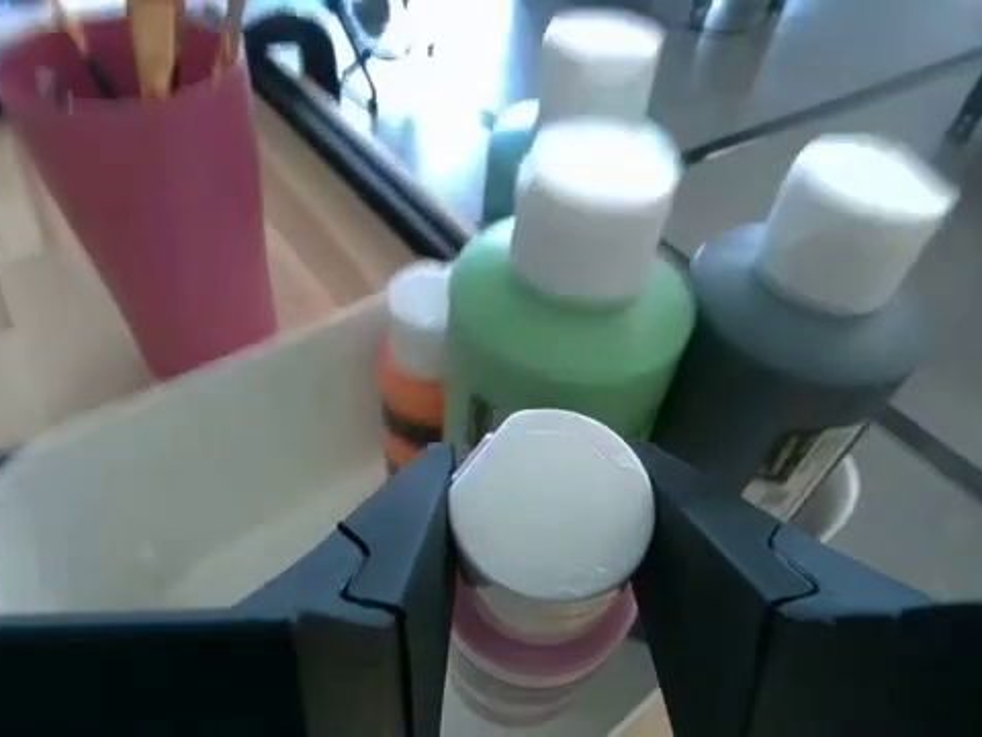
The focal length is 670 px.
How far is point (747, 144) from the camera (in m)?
2.23
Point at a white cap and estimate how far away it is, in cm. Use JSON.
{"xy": [864, 203], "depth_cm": 11.2}
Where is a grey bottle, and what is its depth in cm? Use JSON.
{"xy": [805, 351], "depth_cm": 12.5}
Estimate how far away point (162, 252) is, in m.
0.23
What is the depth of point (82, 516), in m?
0.18
